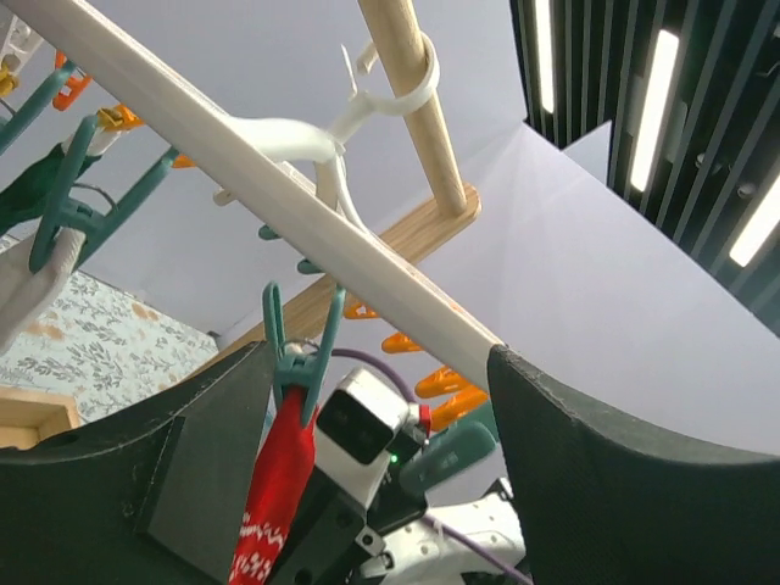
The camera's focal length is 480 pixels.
**Question:** How far is it, along the gripper's heading, from the fingertips to the teal clip located at (x=301, y=371)? Use centimetres. A rough figure will do. Reply in plain English.
**Answer:** Looking down the gripper's axis, the fingertips are behind the teal clip located at (x=301, y=371) by 2 cm.

**Question:** Quick one: lateral offset from the jaws to the teal clip located at (x=301, y=371)? Use centimetres. A rough figure will do. Reply in plain English.
**Answer:** In the left-right direction, the teal clip located at (x=301, y=371) is displaced from the claw by 3 cm to the left.

